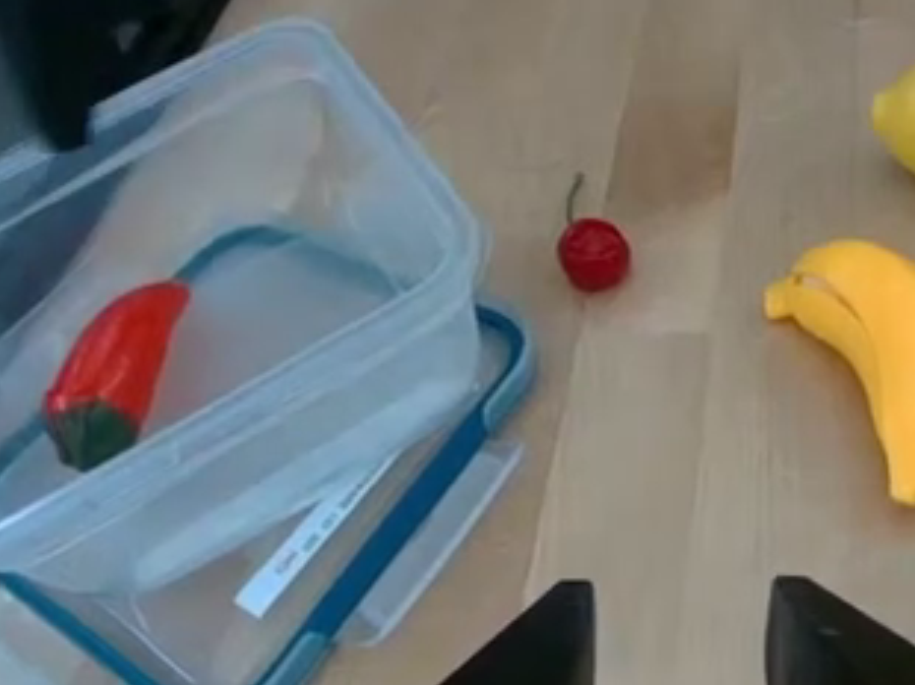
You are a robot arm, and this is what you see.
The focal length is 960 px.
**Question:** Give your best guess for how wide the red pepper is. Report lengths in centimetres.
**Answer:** 3.0

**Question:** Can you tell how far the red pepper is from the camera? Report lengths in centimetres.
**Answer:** 31.9

